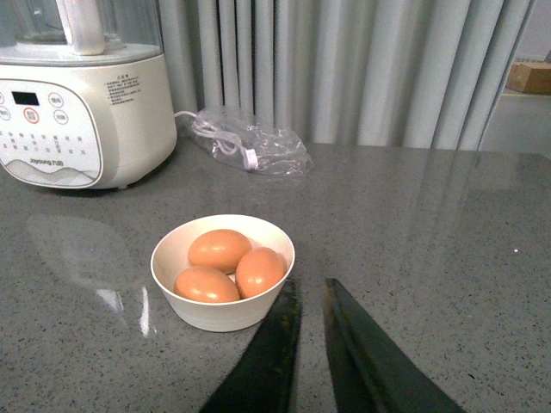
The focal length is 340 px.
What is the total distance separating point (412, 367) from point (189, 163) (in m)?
0.546

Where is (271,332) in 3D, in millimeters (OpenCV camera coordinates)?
(-1, 27, 75)

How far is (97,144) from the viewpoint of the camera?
405 millimetres

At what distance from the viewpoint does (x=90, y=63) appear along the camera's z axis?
0.379 meters

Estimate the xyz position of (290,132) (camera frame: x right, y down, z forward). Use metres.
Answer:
(0.024, -0.130, 0.565)

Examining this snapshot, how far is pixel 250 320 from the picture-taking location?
0.267m

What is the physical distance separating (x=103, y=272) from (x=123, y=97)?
214mm

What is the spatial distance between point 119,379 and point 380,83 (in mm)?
595

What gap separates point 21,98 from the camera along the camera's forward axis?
0.380 meters

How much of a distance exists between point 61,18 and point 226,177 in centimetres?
27.8

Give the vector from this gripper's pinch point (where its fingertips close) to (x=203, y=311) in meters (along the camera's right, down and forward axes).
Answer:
(-0.060, 0.049, 0.144)

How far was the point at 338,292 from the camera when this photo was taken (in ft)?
0.297

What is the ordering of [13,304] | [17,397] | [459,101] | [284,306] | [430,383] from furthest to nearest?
[459,101], [13,304], [17,397], [284,306], [430,383]

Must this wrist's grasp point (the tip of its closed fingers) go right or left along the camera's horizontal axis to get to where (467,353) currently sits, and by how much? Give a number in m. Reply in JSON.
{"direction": "right", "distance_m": 0.139}

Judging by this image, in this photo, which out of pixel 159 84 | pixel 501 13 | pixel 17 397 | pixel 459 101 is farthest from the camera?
pixel 459 101

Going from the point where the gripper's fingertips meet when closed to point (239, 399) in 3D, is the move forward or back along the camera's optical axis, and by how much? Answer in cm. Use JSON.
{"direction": "back", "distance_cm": 4.3}

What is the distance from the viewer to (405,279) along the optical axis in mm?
333

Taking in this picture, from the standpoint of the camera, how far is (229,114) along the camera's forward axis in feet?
1.994

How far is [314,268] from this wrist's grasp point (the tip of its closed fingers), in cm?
24.9

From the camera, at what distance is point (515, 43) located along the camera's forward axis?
0.547 m

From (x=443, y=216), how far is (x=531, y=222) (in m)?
0.109

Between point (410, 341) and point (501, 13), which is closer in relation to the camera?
point (410, 341)

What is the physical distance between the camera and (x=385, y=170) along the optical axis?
1.860 ft

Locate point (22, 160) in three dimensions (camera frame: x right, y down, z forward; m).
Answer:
(-0.318, -0.063, 0.427)

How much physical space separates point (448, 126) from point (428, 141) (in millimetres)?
44

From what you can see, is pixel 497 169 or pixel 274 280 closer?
pixel 274 280

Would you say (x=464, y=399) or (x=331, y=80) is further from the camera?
(x=331, y=80)
